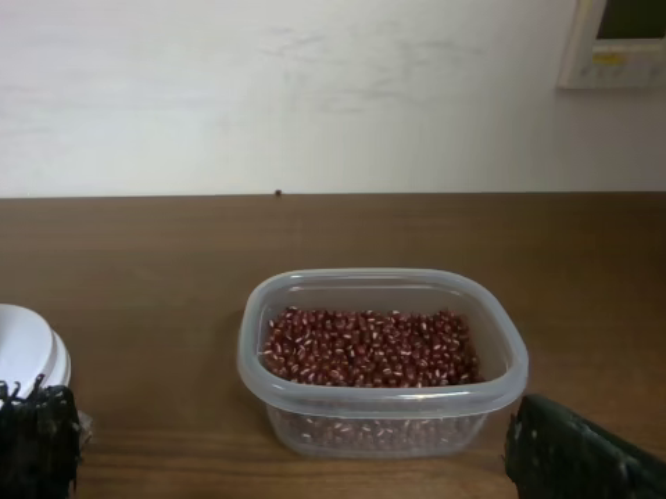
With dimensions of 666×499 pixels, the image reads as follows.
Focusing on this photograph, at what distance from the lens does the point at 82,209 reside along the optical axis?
22.29 inches

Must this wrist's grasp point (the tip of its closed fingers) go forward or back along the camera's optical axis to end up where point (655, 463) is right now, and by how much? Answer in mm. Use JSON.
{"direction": "back", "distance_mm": 27}

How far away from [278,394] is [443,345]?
0.127 metres

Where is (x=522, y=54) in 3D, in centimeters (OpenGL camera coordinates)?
(23.0, 23.8, -56.4)

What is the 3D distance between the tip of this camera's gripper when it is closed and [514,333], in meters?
0.209

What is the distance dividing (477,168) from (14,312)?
1.839ft

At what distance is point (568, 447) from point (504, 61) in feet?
1.905

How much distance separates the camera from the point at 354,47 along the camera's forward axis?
544 mm

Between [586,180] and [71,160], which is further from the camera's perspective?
[586,180]

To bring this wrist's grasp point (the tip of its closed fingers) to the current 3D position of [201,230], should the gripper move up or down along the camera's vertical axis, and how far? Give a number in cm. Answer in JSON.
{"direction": "up", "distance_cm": 5.7}

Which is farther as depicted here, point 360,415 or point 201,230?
point 201,230

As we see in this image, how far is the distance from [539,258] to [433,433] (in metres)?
0.303

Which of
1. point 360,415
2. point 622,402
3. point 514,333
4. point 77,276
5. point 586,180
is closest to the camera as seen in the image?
point 360,415

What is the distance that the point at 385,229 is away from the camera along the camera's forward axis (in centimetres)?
54.3

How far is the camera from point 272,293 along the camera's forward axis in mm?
300

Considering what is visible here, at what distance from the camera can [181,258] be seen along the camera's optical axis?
471 millimetres

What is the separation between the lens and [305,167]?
0.612m

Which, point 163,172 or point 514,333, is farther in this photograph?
point 163,172

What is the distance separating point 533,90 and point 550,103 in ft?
0.098

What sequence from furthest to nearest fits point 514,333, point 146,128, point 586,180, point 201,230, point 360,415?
point 586,180, point 146,128, point 201,230, point 514,333, point 360,415

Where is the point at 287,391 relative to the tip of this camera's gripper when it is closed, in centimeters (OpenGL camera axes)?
(-1.6, -3.6, -12.9)

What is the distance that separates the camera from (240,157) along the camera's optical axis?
598 millimetres

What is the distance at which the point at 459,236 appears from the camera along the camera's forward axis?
0.534 m

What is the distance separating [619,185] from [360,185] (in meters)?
0.367

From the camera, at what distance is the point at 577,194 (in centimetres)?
65.1

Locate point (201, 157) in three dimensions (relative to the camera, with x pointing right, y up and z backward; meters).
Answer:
(-0.177, 0.124, -0.593)

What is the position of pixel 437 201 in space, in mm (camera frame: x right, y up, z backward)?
(140, 65, -621)
